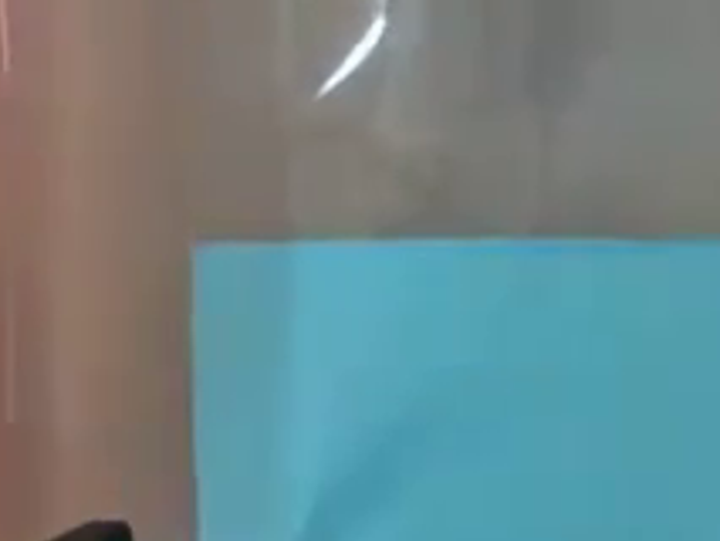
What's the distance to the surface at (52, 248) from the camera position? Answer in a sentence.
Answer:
I'd estimate 14.8 centimetres.
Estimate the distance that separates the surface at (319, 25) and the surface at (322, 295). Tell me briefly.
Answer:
Just about 3.8 centimetres.
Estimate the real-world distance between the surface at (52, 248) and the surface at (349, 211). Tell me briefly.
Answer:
approx 3.9 centimetres
